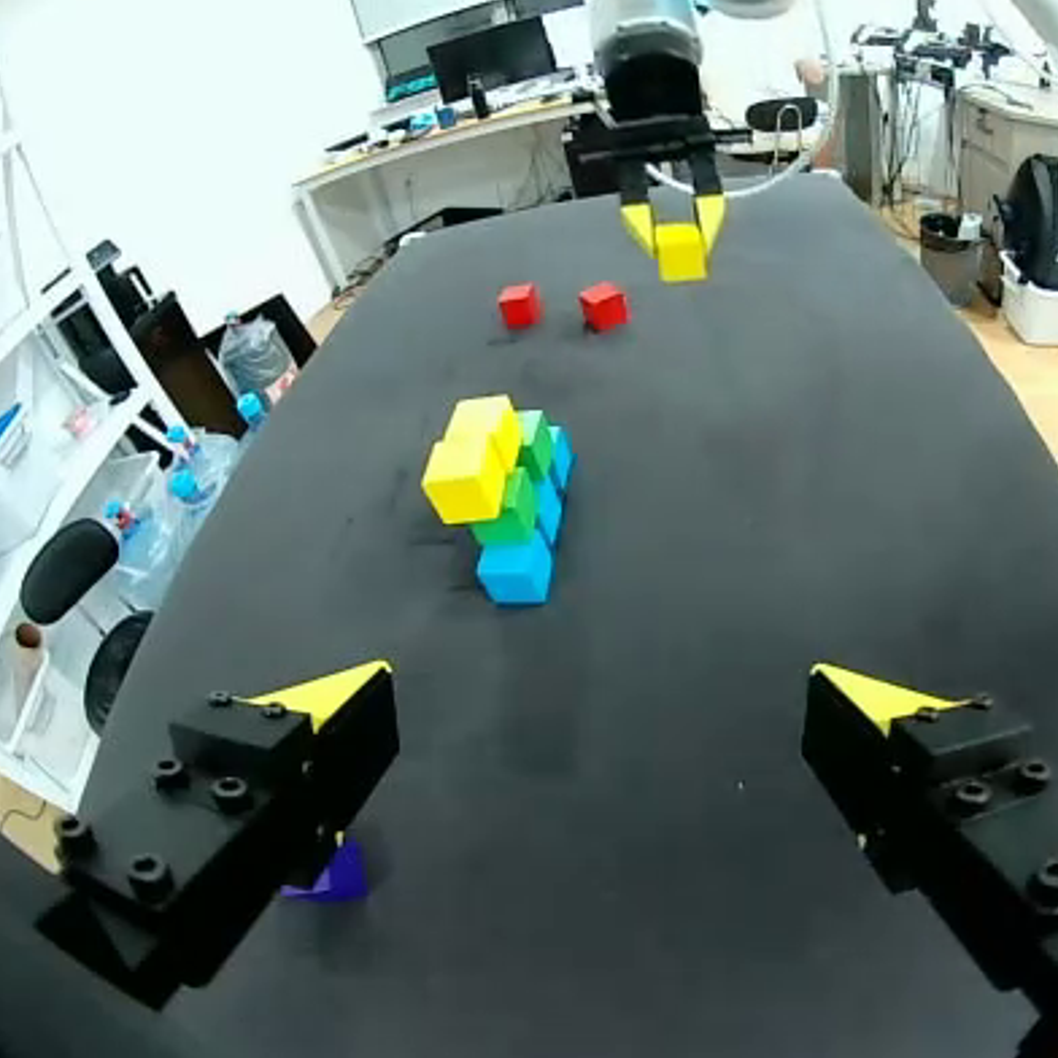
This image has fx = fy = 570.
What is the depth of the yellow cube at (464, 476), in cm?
27.8
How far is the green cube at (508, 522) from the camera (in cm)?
30.9
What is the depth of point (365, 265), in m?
3.042
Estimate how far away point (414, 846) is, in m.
0.216
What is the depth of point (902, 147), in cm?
208.6
